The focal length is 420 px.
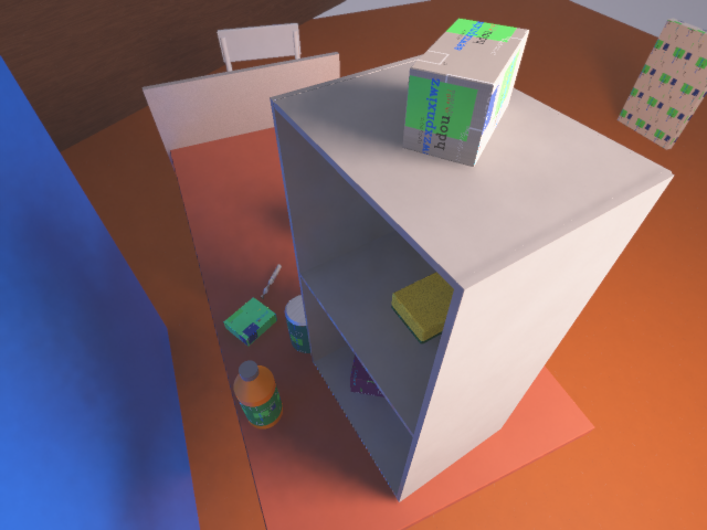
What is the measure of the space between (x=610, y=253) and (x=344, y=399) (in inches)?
21.35

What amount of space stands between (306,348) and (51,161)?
0.922 metres

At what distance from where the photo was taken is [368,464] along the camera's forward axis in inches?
28.42

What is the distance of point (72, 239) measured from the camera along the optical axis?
112.5 cm

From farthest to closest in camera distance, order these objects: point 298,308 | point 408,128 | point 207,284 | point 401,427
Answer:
1. point 207,284
2. point 298,308
3. point 401,427
4. point 408,128

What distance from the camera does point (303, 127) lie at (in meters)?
0.399

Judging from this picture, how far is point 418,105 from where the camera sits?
13.37 inches

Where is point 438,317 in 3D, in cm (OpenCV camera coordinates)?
(11.0, 6.8, 54.5)

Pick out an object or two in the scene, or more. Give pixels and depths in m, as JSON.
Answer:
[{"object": "box", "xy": [462, 89], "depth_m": 0.315}, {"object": "bottle", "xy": [257, 395], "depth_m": 0.677}]

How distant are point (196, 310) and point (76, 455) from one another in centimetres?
127.7

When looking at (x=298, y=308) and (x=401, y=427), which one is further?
(x=298, y=308)

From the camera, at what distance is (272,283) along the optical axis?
0.982 m

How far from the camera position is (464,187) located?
1.106 ft

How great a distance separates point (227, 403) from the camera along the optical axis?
1.719 m

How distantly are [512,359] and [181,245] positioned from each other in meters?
2.188

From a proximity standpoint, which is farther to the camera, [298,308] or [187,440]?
[187,440]

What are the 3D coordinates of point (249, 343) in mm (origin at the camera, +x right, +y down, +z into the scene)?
(-217, 164, 874)

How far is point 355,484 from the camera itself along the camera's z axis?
0.701 meters
